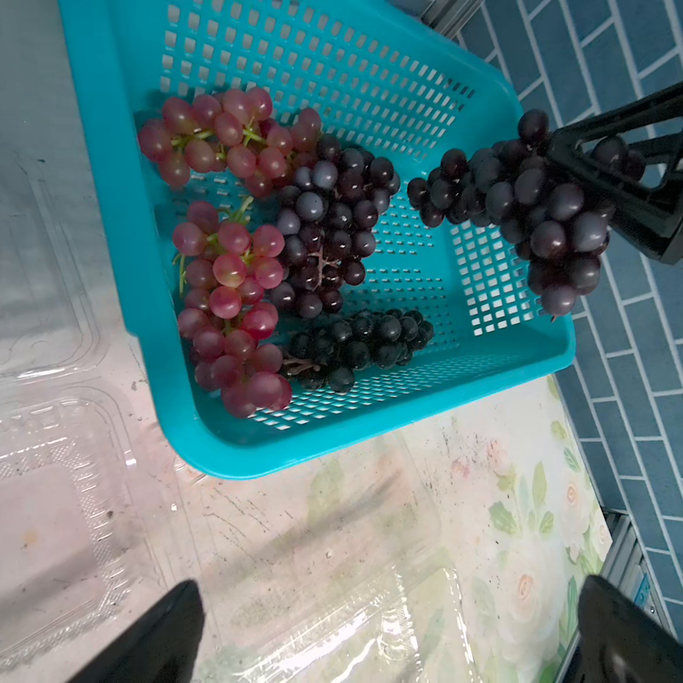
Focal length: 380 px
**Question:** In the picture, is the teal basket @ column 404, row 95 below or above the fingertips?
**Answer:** above

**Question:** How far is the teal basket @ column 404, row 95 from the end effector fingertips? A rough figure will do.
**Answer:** around 351 millimeters

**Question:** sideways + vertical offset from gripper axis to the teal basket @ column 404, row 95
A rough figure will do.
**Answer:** right 12 millimeters, then up 133 millimeters

